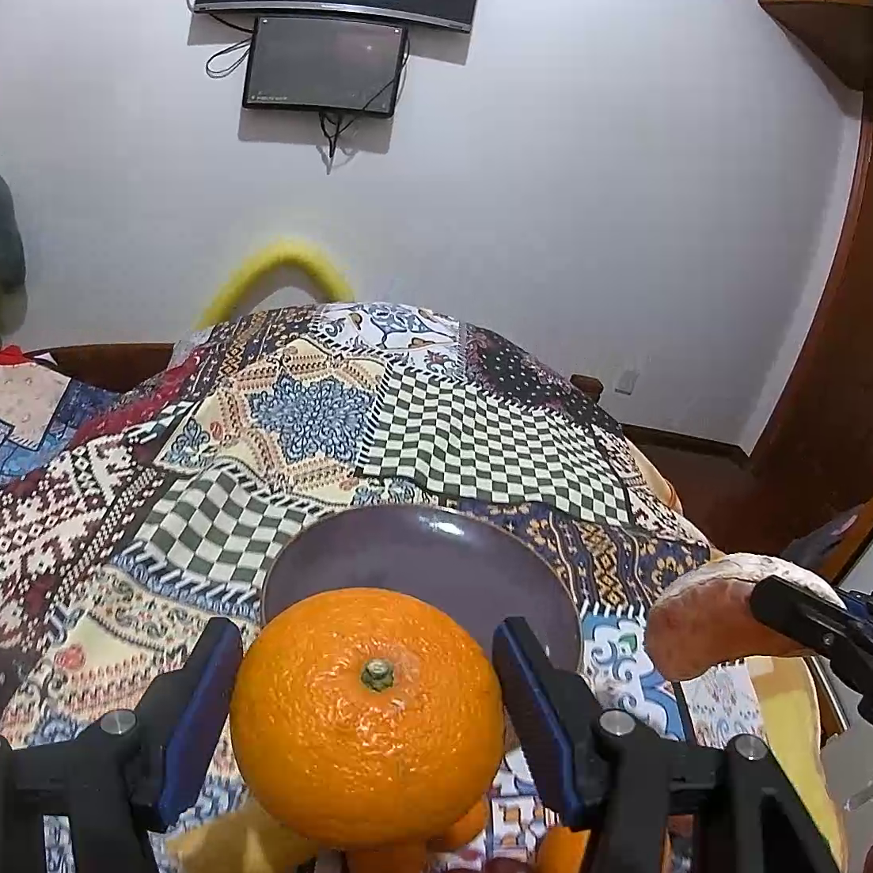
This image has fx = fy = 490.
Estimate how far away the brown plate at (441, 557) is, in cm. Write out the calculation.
Physical size ≈ 19.1 cm
Edges: (280, 553), (571, 599)
Size in pixels = √((571 - 280)² + (599 - 553)²) = 295 px
Distance = focal length · physical size / size in pixels = 490 · 19.1 / 295 = 31.7 cm
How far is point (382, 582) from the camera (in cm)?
30.2
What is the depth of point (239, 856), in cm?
14.3
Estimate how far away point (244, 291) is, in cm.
129.2
